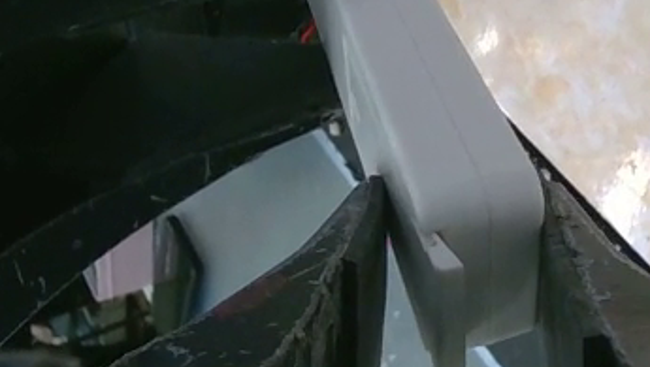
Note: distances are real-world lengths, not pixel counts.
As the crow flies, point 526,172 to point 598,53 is 228 mm.
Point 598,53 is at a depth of 326 mm.
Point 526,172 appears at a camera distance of 121 mm.
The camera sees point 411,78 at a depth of 137 mm.
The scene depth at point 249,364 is 76 mm.
